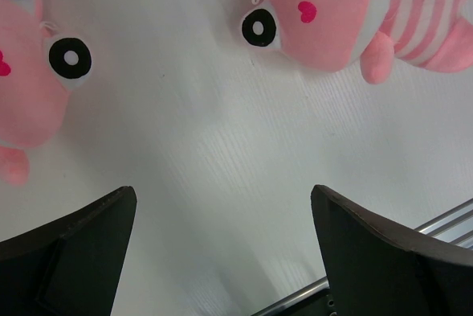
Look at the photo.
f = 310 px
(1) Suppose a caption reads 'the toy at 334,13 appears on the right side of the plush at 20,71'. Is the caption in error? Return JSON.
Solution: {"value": "no"}
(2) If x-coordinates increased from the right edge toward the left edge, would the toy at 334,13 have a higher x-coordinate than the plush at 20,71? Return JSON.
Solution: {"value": "no"}
